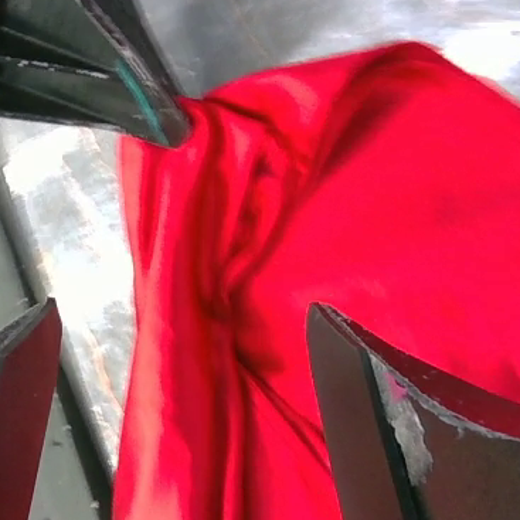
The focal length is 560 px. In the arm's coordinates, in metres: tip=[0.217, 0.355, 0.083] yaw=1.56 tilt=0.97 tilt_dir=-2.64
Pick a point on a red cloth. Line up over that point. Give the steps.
Red cloth: at (377, 186)
Spot straight below the gripper: (302, 284)
Error right in the picture ≈ 0.028 m
Error up in the picture ≈ 0.036 m
Picture right, in the arm's axes = (cos(yaw), sin(yaw)) = (cos(1.56), sin(1.56)) = (0.011, 1.000)
Picture up, in the arm's axes = (-sin(yaw), cos(yaw)) = (-1.000, 0.011)
Move = error right · picture right + error up · picture up = 0.028 · (0.011, 1.000) + 0.036 · (-1.000, 0.011) = (-0.036, 0.028) m
New position = tip + move = (0.217, 0.355) + (-0.036, 0.028) = (0.181, 0.383) m
Length of the move = √((-0.036)² + 0.028²) = 0.046 m
Lined up before the move (within 0.02 m)? 0.046 ≥ 0.02, so no
